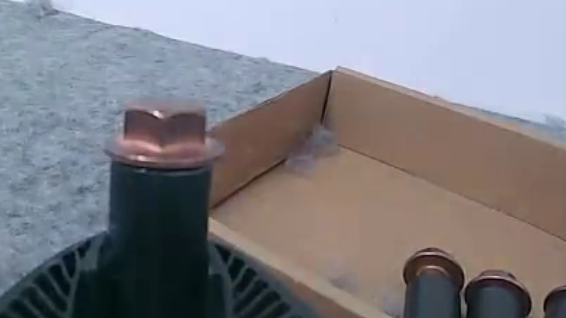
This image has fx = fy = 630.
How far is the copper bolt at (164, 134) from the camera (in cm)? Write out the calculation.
Physical span ≈ 1.2 cm
Opposite edges: (164, 101), (164, 167)
Span in pixels = 167 - 101 = 66 px
Depth = focal length * physical span / span in pixels = 630 * 1.2 / 66 = 11.5 cm
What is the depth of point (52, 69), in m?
0.430
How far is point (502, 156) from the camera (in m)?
0.288
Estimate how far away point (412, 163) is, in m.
0.319
